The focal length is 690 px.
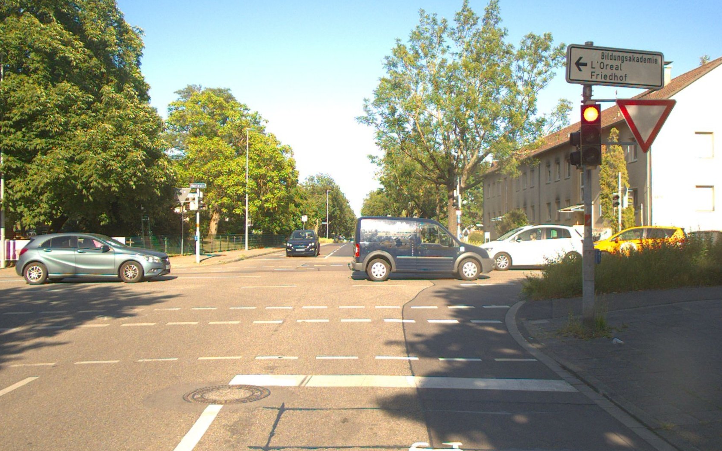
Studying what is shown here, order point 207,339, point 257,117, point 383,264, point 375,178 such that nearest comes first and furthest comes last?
point 207,339, point 383,264, point 257,117, point 375,178

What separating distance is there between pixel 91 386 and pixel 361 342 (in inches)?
137

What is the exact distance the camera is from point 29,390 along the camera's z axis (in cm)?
692

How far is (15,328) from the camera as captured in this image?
11.4 m

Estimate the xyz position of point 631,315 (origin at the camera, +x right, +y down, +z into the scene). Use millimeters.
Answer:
(4184, 1328, 10605)

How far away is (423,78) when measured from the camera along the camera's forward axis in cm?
3579

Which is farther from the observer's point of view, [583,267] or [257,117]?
[257,117]

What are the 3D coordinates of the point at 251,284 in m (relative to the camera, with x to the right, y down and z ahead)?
(-3.04, 1.57, 19.49)

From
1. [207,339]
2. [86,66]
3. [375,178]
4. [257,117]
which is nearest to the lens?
[207,339]

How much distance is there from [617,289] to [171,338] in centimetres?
890

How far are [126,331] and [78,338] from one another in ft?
2.61

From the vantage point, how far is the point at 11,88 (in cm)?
2969

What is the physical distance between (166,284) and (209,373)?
513 inches

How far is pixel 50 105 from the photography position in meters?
29.1

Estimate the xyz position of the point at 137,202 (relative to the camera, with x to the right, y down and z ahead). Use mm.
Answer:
(-10786, -1040, 33788)

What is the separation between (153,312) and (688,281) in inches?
417

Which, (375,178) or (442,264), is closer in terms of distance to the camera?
(442,264)

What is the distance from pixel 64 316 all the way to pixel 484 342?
7753 millimetres

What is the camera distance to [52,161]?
2843 centimetres

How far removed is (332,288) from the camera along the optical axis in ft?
57.2

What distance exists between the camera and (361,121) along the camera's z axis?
3900 centimetres

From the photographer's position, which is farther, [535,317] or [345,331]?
[535,317]

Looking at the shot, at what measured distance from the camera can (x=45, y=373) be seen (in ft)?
25.0
